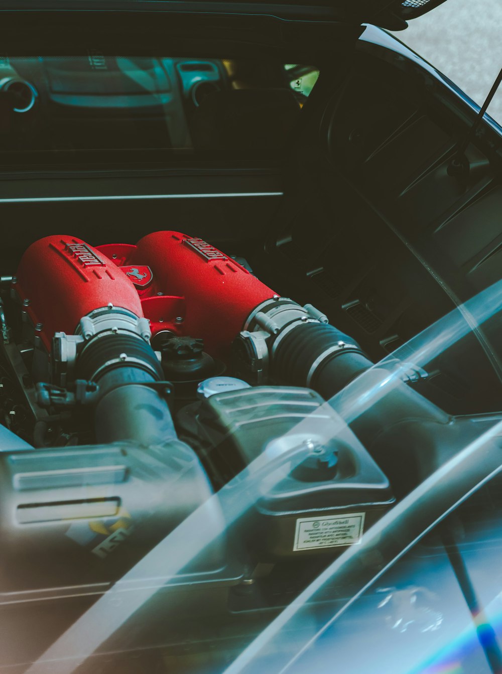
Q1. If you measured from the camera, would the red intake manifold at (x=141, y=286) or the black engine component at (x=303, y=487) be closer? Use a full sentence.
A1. For the red intake manifold at (x=141, y=286) versus the black engine component at (x=303, y=487), closer to the camera is the black engine component.

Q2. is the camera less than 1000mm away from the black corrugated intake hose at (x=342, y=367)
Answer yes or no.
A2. No

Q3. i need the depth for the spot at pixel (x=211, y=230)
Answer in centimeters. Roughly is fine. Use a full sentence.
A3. Measured from the camera, the spot at pixel (x=211, y=230) is 246cm away.

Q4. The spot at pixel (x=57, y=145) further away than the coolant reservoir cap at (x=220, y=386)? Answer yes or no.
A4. Yes

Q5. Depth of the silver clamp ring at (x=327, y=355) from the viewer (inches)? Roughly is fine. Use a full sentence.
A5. The depth of the silver clamp ring at (x=327, y=355) is 71in.

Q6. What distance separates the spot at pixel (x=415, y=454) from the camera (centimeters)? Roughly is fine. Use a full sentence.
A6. The spot at pixel (x=415, y=454) appears at a camera distance of 151cm.

